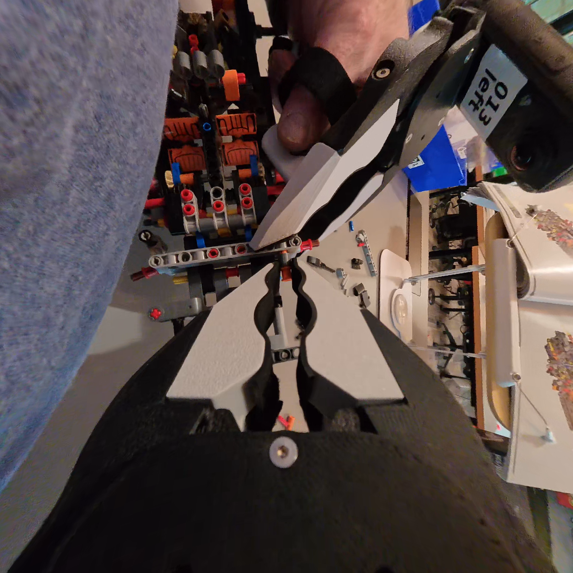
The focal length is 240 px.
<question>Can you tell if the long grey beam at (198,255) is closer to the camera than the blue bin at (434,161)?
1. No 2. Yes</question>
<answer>2. Yes</answer>
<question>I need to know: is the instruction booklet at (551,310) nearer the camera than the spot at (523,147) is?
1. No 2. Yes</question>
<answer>1. No</answer>
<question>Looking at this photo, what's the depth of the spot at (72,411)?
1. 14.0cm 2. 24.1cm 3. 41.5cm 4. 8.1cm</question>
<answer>1. 14.0cm</answer>
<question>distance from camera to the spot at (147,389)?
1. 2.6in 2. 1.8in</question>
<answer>1. 2.6in</answer>
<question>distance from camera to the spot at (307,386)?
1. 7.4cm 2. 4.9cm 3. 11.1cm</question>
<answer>1. 7.4cm</answer>
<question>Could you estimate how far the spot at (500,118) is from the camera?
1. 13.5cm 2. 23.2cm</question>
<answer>1. 13.5cm</answer>
